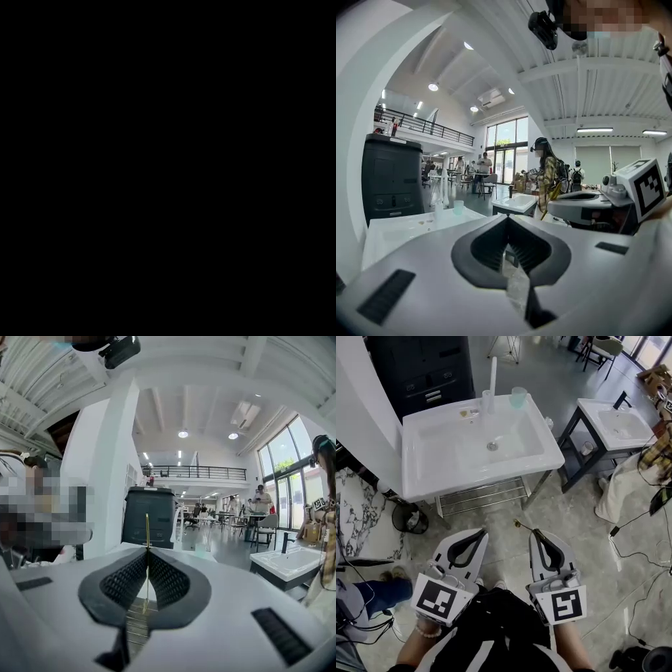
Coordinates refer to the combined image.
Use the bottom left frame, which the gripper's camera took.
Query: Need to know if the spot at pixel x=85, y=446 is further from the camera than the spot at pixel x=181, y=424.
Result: no
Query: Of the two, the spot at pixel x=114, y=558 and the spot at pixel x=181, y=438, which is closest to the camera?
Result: the spot at pixel x=114, y=558
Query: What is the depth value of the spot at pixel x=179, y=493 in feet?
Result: 22.9 ft
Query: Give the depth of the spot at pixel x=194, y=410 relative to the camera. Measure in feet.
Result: 13.4 ft
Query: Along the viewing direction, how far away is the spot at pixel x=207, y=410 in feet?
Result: 12.9 ft
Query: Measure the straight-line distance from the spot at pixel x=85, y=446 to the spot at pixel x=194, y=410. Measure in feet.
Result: 17.1 ft
